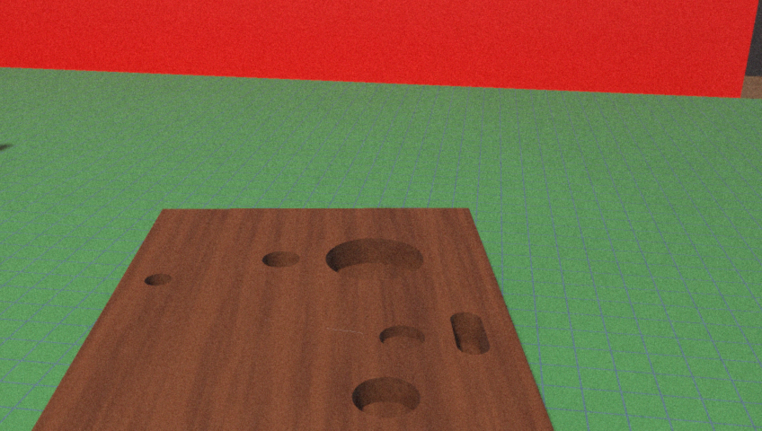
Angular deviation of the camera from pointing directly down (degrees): 68
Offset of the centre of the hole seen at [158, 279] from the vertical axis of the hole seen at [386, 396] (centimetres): 10.1
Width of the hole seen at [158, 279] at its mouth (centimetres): 0.9
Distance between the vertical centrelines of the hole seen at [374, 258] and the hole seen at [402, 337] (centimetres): 5.5
